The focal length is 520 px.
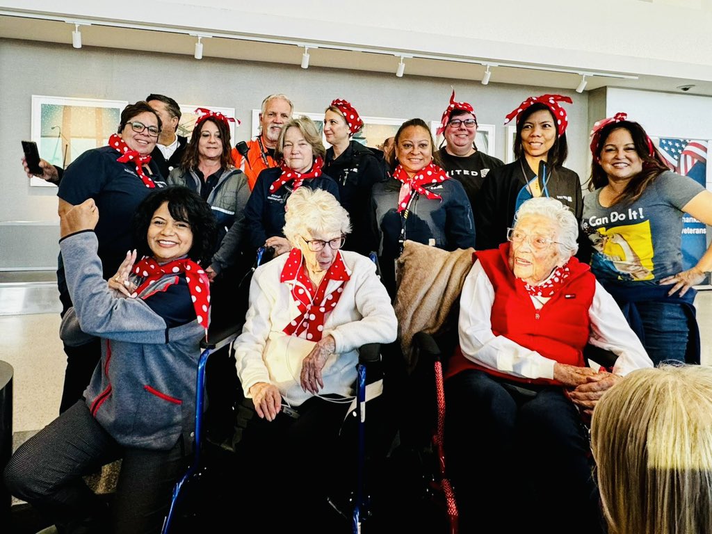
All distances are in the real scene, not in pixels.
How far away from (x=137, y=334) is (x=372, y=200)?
1409 millimetres

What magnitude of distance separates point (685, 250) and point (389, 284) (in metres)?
7.15

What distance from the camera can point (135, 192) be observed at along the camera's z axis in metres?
2.47

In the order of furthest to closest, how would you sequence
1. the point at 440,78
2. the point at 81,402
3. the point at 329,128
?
the point at 440,78
the point at 329,128
the point at 81,402

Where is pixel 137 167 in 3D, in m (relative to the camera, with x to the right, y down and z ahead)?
(-1.07, -0.49, 2.54)

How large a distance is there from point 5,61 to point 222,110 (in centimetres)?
244

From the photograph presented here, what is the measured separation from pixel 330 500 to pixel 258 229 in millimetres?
1376

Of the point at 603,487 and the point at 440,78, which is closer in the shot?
the point at 603,487

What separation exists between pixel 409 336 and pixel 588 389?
747 millimetres

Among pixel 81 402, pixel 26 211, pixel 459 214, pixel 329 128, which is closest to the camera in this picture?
pixel 81 402

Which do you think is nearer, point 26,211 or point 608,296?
point 608,296

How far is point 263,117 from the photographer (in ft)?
11.2

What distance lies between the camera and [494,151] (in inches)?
310

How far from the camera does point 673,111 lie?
8.09 m

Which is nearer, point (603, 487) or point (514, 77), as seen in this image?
point (603, 487)

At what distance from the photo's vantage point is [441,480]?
176 centimetres

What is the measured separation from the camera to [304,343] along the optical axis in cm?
195

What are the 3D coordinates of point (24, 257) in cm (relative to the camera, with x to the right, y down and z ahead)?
(-397, -11, 625)

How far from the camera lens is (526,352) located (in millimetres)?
1914

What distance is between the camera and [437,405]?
1.84 m

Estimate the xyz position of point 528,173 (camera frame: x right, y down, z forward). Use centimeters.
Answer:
(91, -50, 276)

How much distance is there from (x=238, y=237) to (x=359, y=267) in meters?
0.93

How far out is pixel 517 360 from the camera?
6.24 ft
